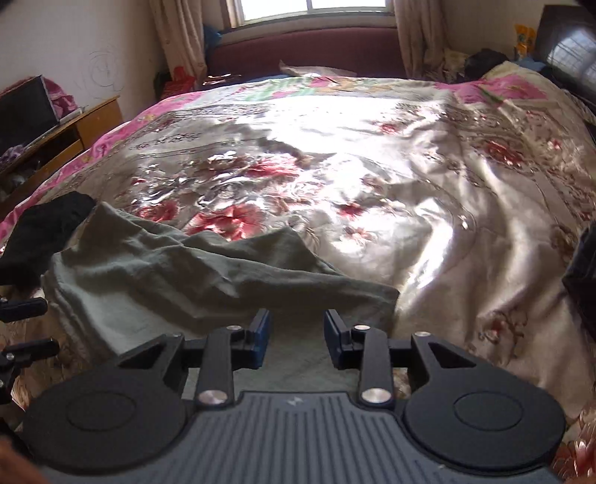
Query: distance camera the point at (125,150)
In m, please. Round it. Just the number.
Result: 0.62
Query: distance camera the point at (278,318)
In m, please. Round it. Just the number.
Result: 0.22
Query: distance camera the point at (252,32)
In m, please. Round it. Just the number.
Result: 1.78
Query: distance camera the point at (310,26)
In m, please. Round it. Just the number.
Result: 1.67
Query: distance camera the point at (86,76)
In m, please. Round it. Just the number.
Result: 1.35
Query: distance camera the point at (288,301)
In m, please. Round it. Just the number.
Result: 0.22
